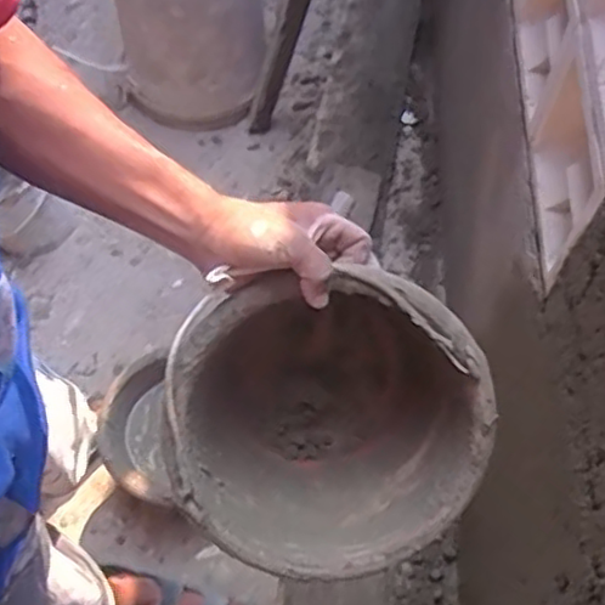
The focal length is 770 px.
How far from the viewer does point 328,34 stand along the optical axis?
1.73 m

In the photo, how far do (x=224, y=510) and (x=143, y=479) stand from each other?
642 millimetres

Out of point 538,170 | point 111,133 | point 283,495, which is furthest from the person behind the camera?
point 538,170

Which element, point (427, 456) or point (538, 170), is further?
point (538, 170)

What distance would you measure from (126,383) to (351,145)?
696mm

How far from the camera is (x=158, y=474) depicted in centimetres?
121.8

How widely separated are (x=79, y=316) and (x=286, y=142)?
53.8cm

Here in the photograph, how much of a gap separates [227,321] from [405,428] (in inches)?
9.96

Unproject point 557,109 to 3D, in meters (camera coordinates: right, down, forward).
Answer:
(0.269, -0.203, 0.800)

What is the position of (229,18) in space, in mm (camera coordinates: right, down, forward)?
(-134, -526, 1463)

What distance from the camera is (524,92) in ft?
3.01

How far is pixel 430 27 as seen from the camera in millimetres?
1660

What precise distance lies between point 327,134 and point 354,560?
1.16 m

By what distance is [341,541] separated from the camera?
24.58 inches

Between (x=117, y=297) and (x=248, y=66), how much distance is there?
50.6 cm

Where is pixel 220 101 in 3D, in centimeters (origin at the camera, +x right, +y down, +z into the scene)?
(-16.2, -40.3, 158.2)

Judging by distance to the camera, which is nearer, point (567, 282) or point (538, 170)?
point (567, 282)

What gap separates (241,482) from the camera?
648 millimetres

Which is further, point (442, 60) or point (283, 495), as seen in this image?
point (442, 60)

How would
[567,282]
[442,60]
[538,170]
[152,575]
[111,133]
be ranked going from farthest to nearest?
1. [442,60]
2. [152,575]
3. [538,170]
4. [567,282]
5. [111,133]

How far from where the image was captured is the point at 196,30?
58.43 inches

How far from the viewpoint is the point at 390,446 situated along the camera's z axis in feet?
2.38

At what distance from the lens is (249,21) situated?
1.49 meters
